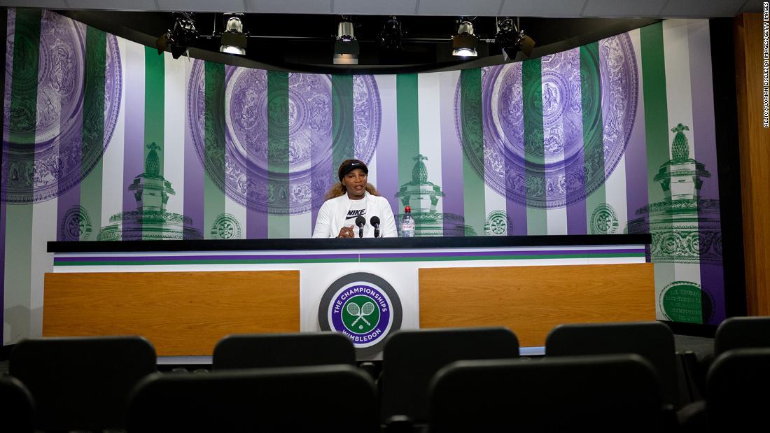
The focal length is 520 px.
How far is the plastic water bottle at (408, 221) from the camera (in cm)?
435.9
